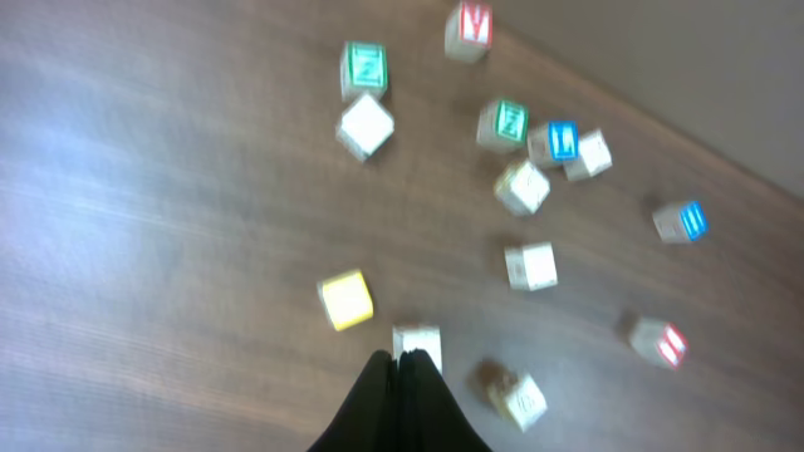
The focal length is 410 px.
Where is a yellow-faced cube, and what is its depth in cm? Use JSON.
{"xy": [342, 290], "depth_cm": 28.4}
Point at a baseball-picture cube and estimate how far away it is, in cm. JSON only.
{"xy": [467, 37], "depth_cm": 33.0}
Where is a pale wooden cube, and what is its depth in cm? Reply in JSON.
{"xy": [364, 129], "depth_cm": 29.7}
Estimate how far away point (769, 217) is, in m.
0.486
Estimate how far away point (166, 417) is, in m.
0.271
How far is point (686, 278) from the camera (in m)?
0.435
